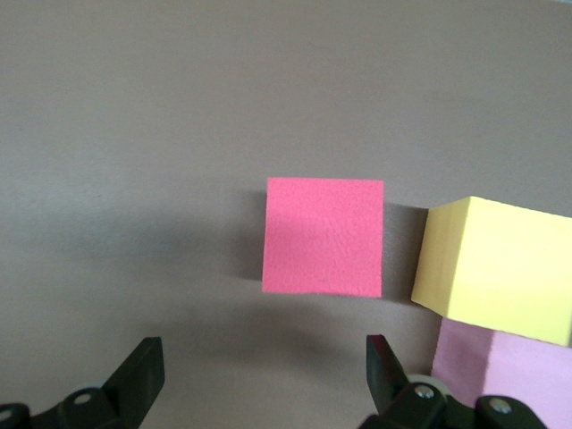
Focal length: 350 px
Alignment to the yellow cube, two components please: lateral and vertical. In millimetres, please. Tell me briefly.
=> Roughly 116 millimetres to the right and 32 millimetres up.
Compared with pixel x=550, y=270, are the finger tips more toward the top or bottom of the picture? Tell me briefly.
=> The finger tips are closer to the bottom edge than pixel x=550, y=270.
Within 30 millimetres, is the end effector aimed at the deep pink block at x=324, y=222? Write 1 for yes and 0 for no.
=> 0
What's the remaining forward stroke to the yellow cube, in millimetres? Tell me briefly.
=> About 12 millimetres.
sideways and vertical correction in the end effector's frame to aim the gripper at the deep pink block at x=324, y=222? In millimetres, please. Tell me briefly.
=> Go 30 millimetres to the right and 54 millimetres up.
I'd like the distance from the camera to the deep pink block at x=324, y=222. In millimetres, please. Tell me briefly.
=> Somewhere near 180 millimetres.
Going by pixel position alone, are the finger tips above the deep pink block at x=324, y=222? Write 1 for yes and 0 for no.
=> 0.
